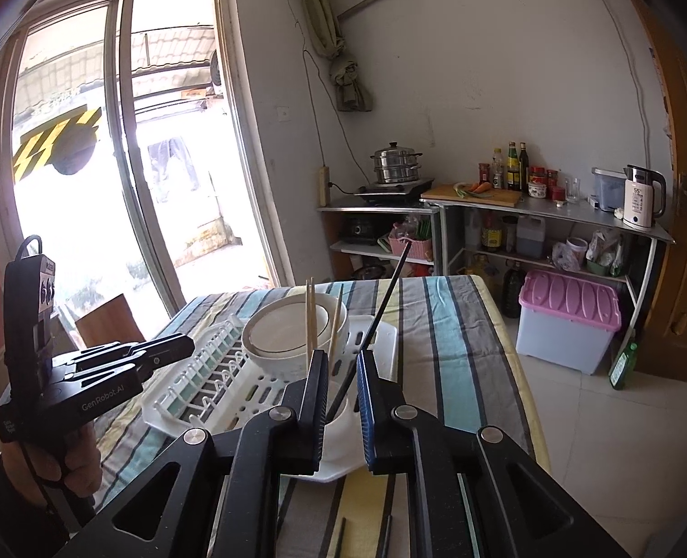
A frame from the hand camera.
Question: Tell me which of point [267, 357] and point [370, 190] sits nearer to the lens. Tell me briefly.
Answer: Point [267, 357], it seems.

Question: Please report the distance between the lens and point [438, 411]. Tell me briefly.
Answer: Roughly 29.6 cm from the viewpoint.

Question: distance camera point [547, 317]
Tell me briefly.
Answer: I'd say 96.8 cm.

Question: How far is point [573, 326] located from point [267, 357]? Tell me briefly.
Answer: They're about 120.5 cm apart.

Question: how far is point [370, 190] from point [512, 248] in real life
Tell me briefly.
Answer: Around 83.1 cm.

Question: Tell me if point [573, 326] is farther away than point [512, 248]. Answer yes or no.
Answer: No.

